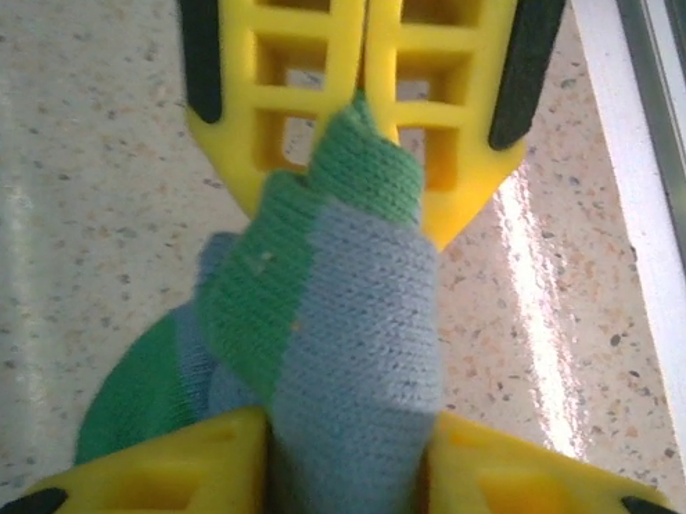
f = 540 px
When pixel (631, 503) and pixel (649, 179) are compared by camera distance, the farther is pixel (649, 179).
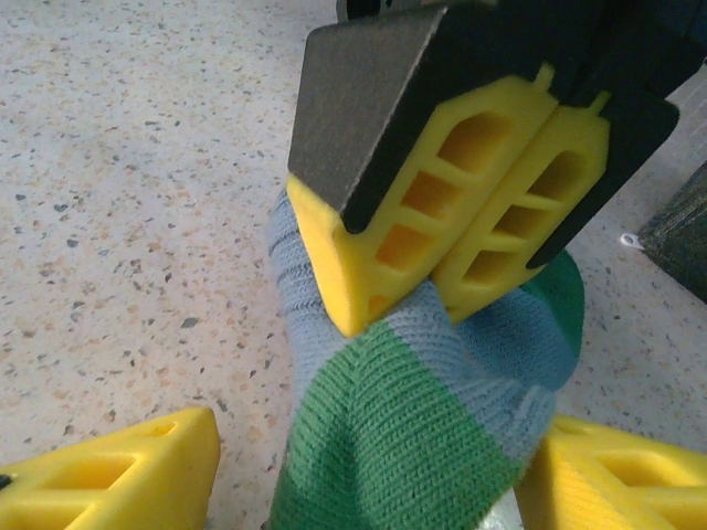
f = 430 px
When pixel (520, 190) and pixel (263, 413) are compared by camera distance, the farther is pixel (263, 413).
